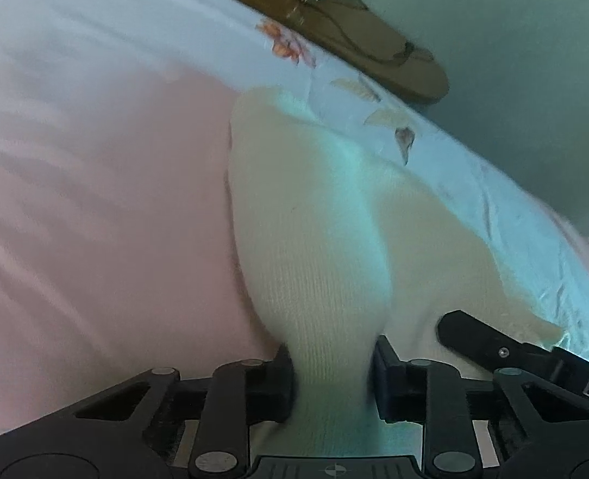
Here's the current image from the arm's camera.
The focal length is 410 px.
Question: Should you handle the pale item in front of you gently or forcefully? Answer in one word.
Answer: Gently

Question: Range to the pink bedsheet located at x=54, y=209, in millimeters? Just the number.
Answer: 156

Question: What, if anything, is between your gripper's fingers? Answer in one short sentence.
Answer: A piece of pale, soft fabric is bunched up between the fingers.

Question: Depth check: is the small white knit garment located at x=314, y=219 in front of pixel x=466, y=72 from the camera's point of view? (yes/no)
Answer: Yes

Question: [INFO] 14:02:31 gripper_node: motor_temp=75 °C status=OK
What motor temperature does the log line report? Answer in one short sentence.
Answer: The log line reports a motor temperature of 75 °C.

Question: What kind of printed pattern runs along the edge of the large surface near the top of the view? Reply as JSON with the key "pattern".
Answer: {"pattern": "flowers and leaves"}

